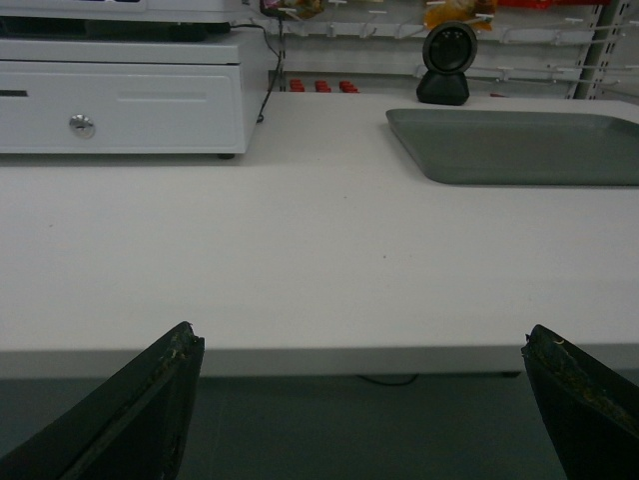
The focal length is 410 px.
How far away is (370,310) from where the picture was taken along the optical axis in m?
0.236

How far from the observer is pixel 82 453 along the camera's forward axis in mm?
65

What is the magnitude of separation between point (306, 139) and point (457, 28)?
399 millimetres

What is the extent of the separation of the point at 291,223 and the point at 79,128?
0.245m

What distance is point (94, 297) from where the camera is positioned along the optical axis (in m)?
0.242

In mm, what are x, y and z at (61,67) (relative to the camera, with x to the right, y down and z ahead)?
(-242, -165, 364)

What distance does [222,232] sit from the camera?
12.19 inches

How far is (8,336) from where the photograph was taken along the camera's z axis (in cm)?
21.3

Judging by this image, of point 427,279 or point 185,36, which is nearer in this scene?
point 427,279

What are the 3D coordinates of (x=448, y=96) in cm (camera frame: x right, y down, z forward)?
(23.0, -28.8, 75.6)

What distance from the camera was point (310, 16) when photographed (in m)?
1.161

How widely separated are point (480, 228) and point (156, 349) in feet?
0.954

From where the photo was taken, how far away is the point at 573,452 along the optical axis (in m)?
0.083

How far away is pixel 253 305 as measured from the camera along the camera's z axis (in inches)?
9.36

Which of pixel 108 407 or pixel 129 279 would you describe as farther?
pixel 129 279

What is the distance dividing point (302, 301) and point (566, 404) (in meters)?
0.172

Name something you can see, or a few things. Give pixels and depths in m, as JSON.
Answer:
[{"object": "white cash drawer", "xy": [120, 94], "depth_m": 0.383}]

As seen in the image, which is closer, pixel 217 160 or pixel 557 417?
pixel 557 417
